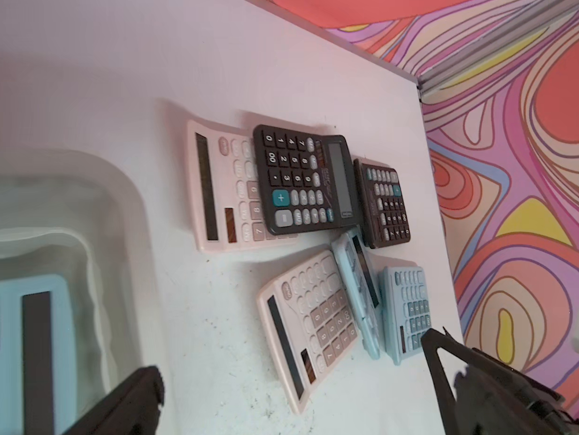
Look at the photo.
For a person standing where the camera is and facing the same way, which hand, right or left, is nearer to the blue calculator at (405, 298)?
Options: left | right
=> right
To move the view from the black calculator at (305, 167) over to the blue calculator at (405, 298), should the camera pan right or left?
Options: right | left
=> right
